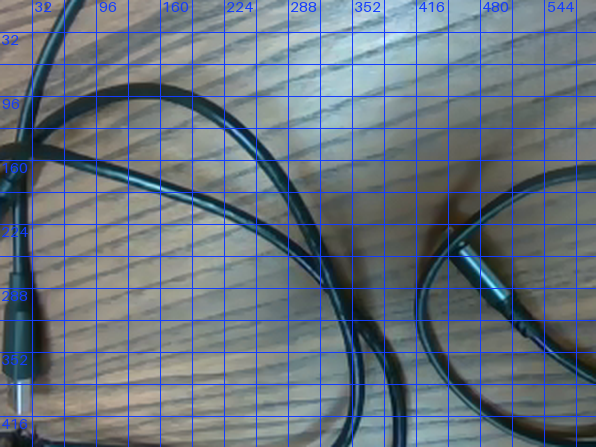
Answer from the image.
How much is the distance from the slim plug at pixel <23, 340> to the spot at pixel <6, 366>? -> 0.5 inches
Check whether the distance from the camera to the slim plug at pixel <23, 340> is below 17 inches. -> Yes
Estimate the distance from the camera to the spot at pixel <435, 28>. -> 7.1 inches
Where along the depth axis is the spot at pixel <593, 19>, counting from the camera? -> 6.7 inches
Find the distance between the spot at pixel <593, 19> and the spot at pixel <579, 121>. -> 1.1 inches
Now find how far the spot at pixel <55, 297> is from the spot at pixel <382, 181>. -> 4.9 inches
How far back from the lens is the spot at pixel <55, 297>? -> 8.8 inches
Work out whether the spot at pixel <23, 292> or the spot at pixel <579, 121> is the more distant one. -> The spot at pixel <23, 292>
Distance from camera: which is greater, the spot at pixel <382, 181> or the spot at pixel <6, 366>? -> The spot at pixel <6, 366>
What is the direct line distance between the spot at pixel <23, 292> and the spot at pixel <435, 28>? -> 6.4 inches
